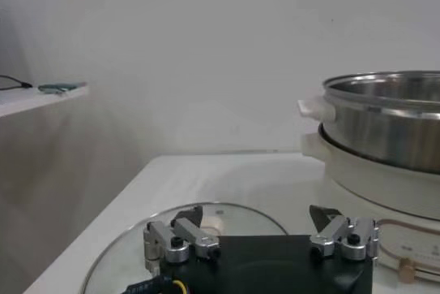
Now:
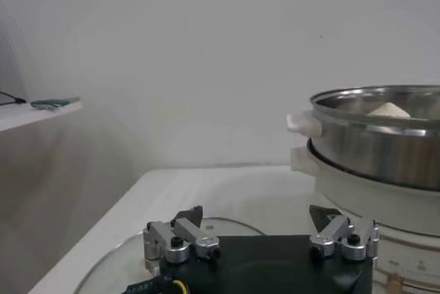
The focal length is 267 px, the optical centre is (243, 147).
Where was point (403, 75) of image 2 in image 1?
[416, 61]
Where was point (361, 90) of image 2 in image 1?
[374, 76]
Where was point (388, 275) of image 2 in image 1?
[401, 260]
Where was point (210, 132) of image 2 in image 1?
[217, 119]
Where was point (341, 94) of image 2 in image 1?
[354, 80]
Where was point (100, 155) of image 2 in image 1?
[107, 141]
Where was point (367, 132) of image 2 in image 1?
[382, 116]
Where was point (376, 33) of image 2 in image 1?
[389, 17]
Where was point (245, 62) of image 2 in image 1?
[254, 46]
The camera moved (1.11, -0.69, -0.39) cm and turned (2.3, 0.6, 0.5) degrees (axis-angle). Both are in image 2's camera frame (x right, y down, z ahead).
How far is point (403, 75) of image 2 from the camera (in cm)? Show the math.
Same point in image 1: (416, 61)
Lens distortion: small
With the camera's turn undone = (416, 61) rotated by (-2.3, -0.6, -0.5) degrees = (409, 72)
Disparity in x = 409 - 403 = 6 px, too small to triangulate
Depth ≈ 64.2 cm
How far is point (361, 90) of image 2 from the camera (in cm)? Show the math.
Same point in image 1: (374, 76)
Lens distortion: small
With the camera's turn undone = (374, 76) rotated by (-2.3, -0.6, -0.5) degrees = (369, 87)
Disparity in x = 369 - 361 = 8 px, too small to triangulate
Depth ≈ 47.7 cm
